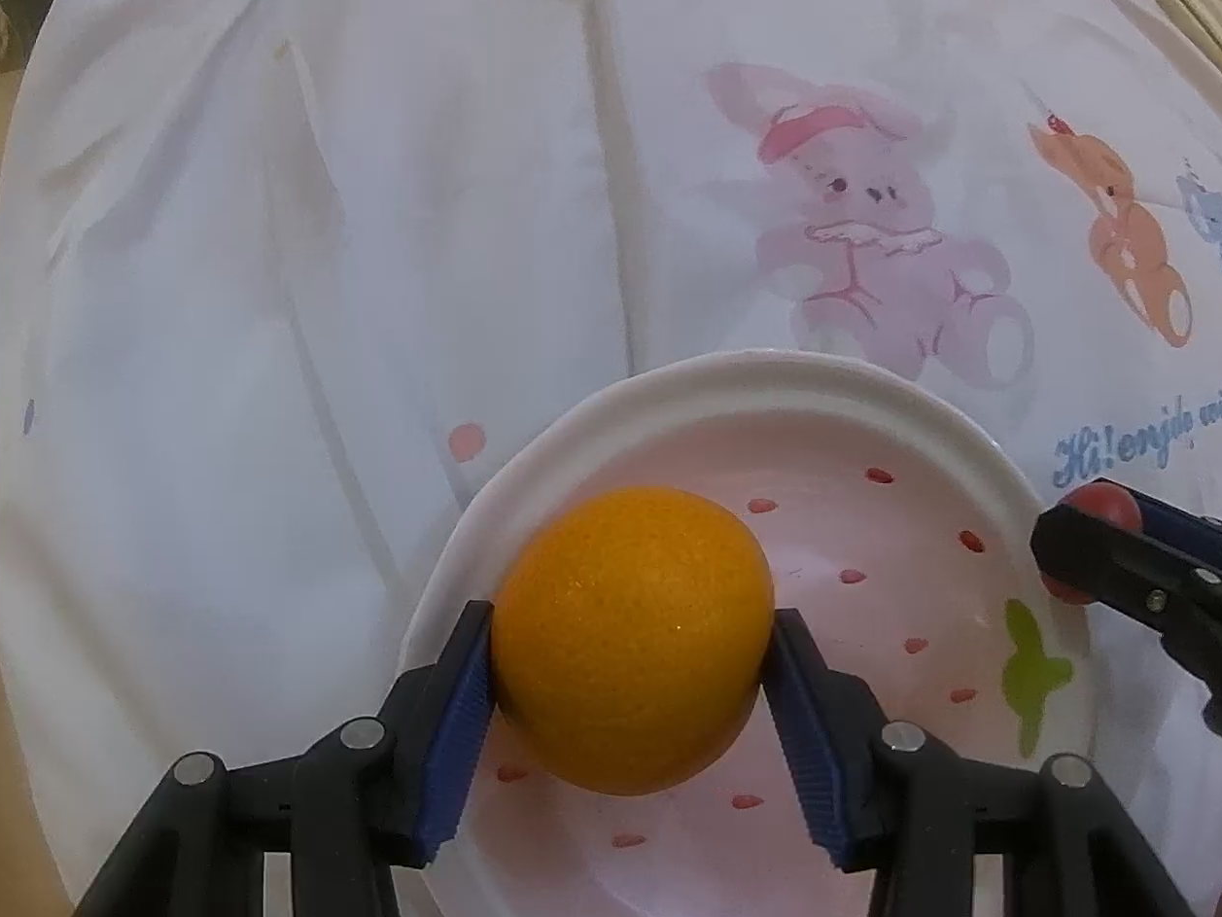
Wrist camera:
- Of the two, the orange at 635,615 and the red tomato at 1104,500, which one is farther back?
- The red tomato.
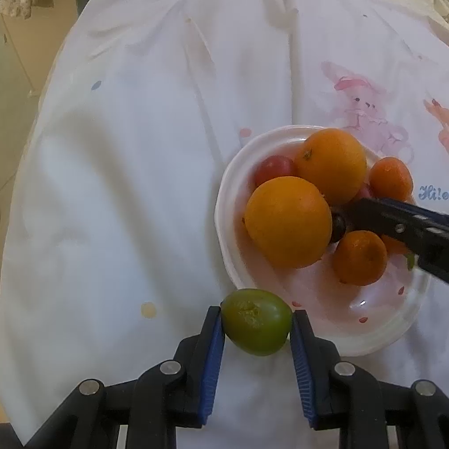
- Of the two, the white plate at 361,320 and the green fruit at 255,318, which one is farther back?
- The white plate.
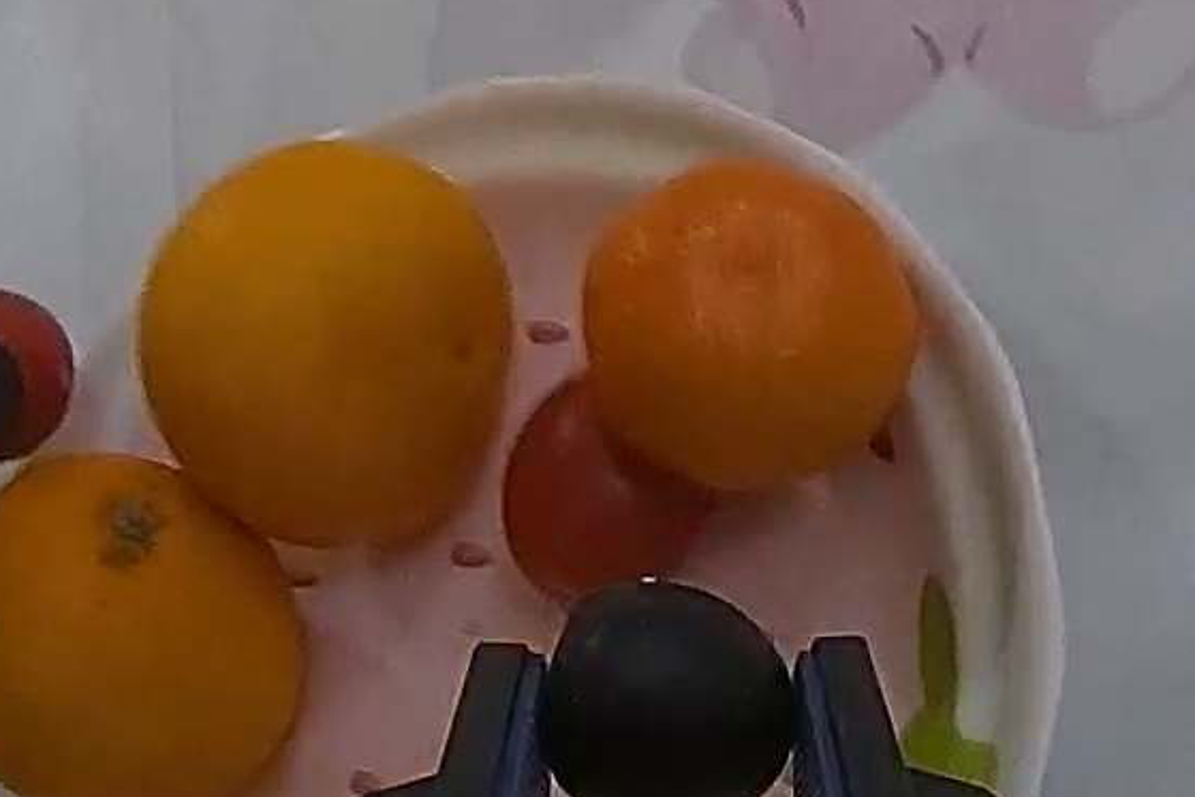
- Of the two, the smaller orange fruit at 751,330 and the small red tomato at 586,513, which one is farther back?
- The small red tomato.
